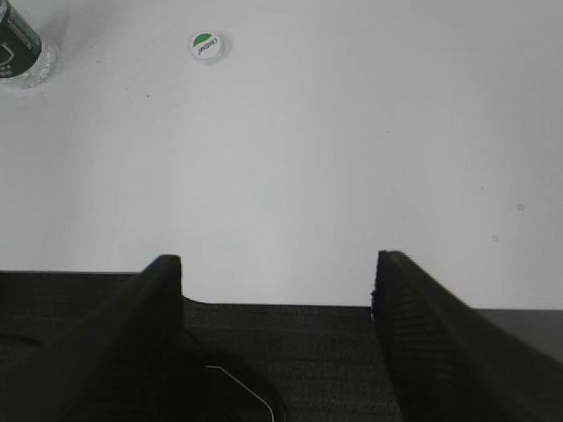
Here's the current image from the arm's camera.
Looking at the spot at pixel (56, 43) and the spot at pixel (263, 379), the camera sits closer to the spot at pixel (56, 43).
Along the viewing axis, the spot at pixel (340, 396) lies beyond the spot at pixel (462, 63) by six hundred twenty-six millimetres.
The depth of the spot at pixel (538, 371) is sixty-six millimetres.
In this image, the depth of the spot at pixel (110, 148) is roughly four hundred one millimetres.
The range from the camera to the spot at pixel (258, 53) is four hundred thirty millimetres.
